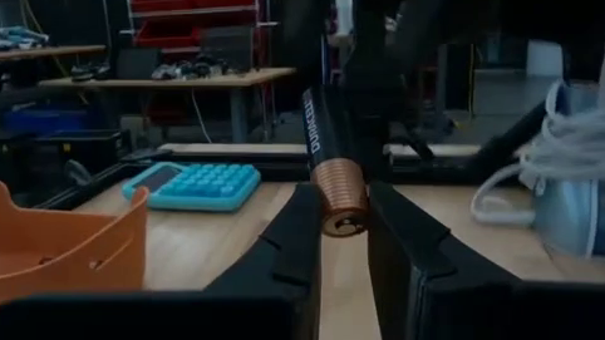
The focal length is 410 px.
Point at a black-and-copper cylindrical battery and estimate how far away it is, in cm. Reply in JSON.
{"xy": [335, 171], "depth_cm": 10.7}
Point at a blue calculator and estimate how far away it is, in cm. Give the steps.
Position in the image: (212, 187)
Edge pixels: (123, 184), (255, 188)
Span in pixels = sqrt((255 - 123)^2 + (188 - 184)^2) = 132 px
Real span ≈ 16.4 cm
Distance = focal length * real span / span in pixels = 410 * 16.4 / 132 = 50.9 cm
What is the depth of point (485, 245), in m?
0.379
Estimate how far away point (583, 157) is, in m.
0.345
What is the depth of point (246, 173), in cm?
52.6
